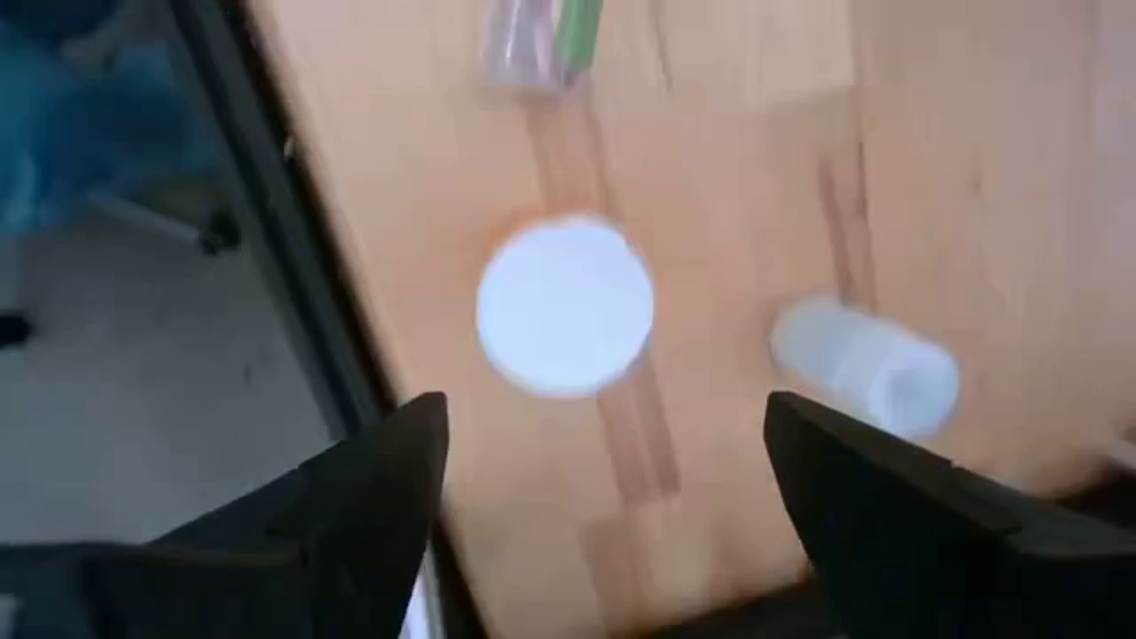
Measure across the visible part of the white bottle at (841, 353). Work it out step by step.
Actual span ≈ 6.6 cm
Edges: (777, 323), (952, 406)
Span in pixels = √((952 − 777)² + (406 − 323)²) = 194 px
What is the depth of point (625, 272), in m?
0.145
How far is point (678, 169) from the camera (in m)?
0.206
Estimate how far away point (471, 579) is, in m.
0.246
